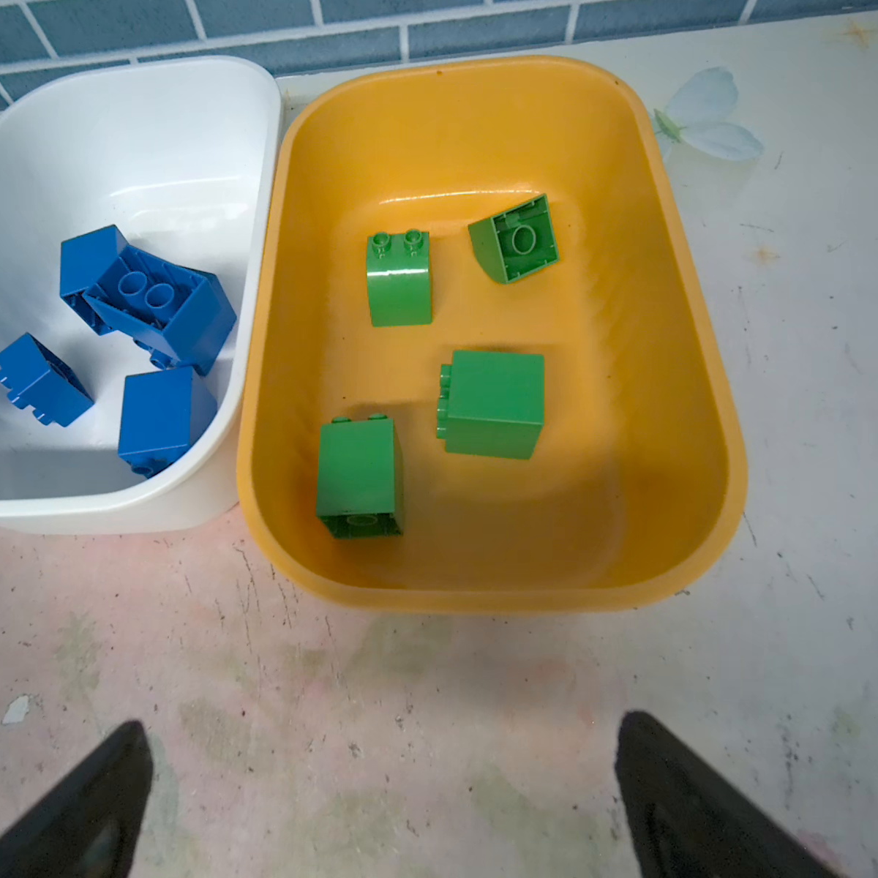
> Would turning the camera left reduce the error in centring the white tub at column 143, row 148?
yes
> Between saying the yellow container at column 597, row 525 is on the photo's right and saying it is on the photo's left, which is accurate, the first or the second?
the first
